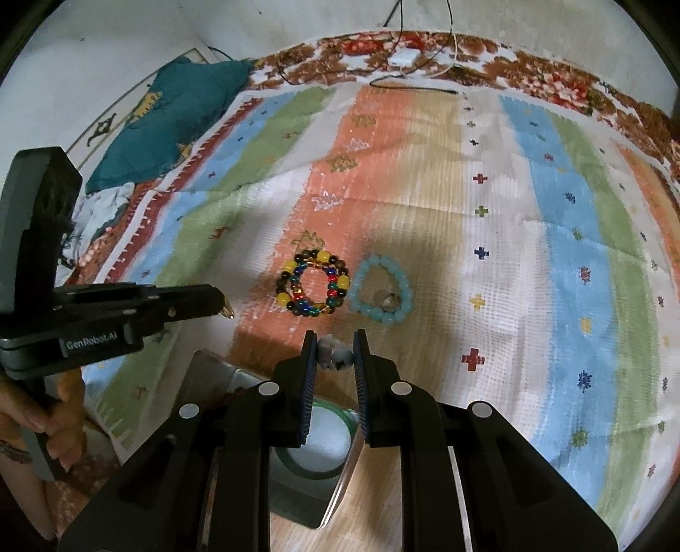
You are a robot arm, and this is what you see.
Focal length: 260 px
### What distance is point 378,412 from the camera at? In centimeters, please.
7.0

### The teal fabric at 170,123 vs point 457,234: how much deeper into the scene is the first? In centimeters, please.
23.1

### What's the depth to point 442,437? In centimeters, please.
5.4

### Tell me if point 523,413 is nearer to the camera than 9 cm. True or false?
false

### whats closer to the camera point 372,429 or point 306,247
point 372,429

